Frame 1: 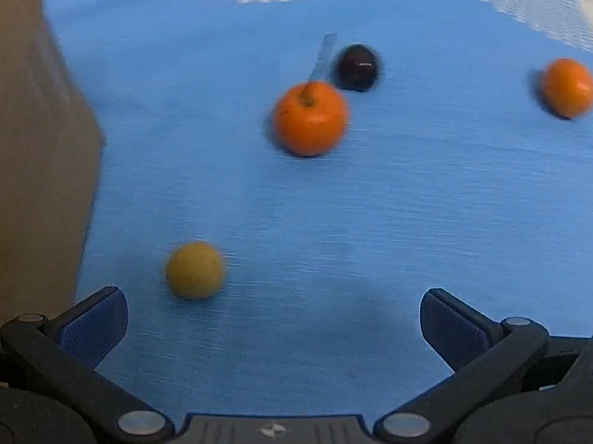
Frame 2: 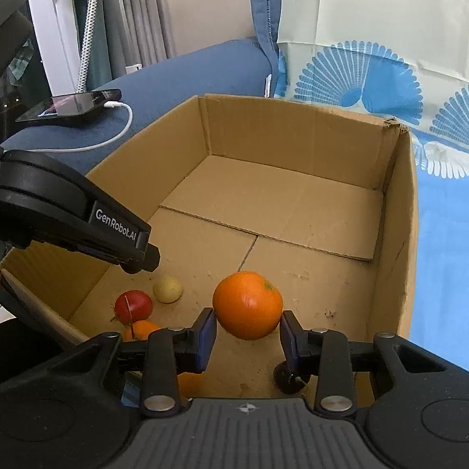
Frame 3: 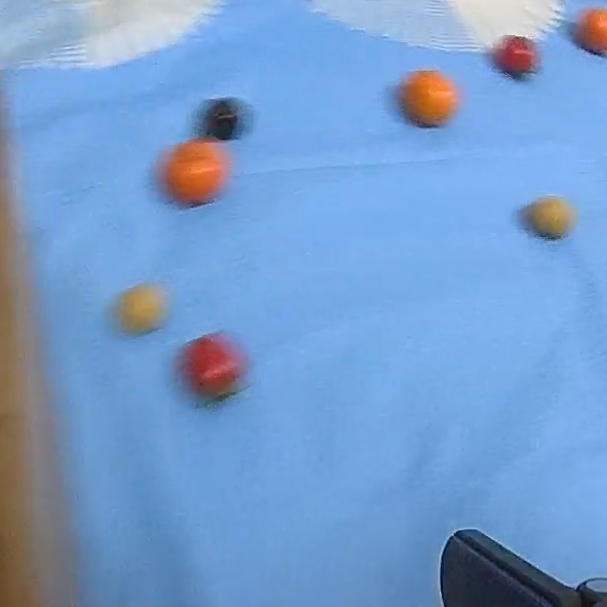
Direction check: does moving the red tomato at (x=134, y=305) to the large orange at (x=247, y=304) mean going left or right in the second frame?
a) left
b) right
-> b
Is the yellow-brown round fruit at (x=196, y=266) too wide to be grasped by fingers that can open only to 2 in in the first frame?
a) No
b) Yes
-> a
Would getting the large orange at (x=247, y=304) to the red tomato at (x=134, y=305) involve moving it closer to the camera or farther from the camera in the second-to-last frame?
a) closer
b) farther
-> b
